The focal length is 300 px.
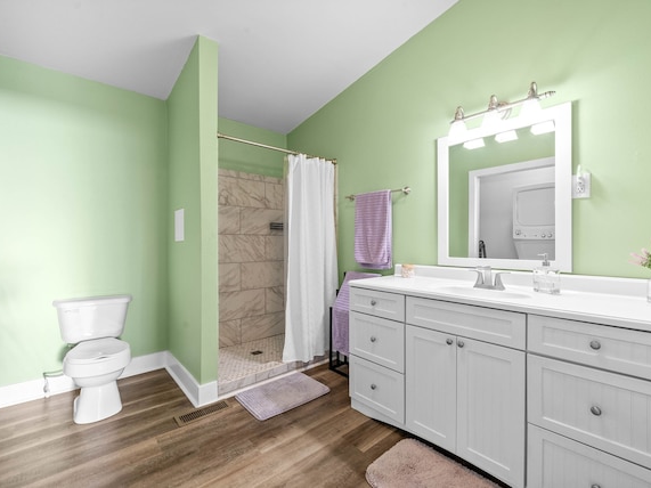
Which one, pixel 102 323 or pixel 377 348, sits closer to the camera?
pixel 377 348

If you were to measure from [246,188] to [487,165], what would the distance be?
91.3 inches

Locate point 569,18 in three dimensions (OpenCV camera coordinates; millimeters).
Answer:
(1299, -1196, 1557)

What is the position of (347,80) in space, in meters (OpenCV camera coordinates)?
(0.20, -1.47, 2.72)

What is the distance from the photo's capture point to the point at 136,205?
105 inches

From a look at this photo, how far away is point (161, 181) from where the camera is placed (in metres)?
2.78

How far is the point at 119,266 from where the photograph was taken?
2.58m

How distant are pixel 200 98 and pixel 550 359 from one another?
246 centimetres

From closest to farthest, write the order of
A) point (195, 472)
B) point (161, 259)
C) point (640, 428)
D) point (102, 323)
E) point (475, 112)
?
point (640, 428) < point (195, 472) < point (475, 112) < point (102, 323) < point (161, 259)

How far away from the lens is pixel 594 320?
1050mm

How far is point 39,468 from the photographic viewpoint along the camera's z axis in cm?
157

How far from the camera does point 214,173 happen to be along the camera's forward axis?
2.14 meters

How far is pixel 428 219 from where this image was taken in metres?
2.19

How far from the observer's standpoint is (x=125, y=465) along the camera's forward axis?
5.15 ft

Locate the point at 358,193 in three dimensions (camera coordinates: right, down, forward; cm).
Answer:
(31, -46, 272)

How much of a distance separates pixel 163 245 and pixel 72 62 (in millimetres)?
1484

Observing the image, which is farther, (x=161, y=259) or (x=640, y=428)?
(x=161, y=259)

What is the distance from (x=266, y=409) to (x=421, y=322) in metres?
1.20

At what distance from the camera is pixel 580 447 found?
1.09 m

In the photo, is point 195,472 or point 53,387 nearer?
point 195,472

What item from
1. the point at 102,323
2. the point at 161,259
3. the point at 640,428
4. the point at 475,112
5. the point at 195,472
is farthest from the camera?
the point at 161,259

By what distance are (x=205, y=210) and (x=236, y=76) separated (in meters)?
1.25

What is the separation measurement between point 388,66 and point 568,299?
2123 mm
